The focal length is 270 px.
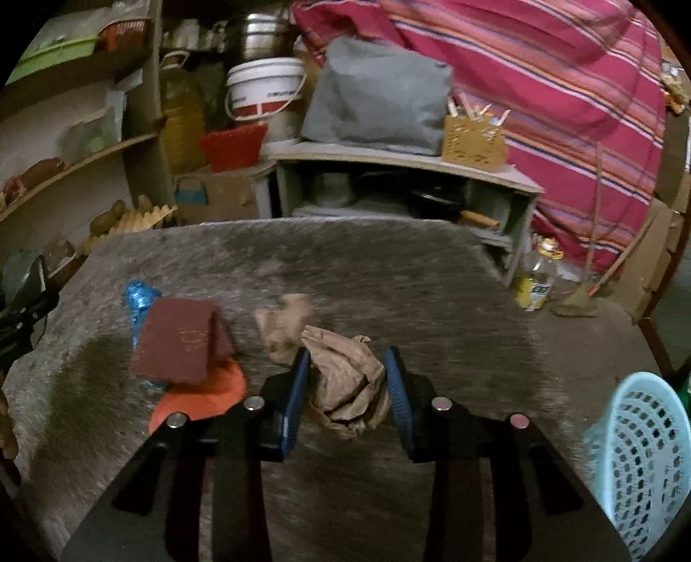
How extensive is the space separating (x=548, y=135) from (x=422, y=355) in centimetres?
109.6

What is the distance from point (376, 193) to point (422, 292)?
70.8cm

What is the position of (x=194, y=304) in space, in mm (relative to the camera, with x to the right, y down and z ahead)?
(-135, 18, 210)

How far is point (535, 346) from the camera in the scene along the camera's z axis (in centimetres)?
20.5

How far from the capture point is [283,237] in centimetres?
36.5

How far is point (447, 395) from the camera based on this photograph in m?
0.177

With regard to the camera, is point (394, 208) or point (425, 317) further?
point (394, 208)

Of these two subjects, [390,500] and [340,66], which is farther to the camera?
[340,66]

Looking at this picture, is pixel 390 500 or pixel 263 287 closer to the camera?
pixel 390 500

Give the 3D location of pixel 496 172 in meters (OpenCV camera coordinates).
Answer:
(0.405, -0.301, 0.589)

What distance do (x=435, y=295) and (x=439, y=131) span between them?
0.568 meters

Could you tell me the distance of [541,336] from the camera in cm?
83.1

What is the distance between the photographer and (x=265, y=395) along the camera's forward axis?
3.29 inches

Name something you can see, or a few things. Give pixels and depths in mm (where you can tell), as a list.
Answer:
- orange wrapper (203, 393): 172 mm
- blue plastic wrapper (138, 298): 205 mm
- crumpled brown paper (346, 389): 100 mm
- low cabinet (402, 190): 794 mm
- table (389, 268): 309 mm
- light-blue perforated basket (639, 454)

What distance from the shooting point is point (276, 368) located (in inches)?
7.95

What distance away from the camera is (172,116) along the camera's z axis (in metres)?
0.599

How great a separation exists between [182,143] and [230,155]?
9.55 inches

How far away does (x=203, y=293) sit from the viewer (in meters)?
0.277
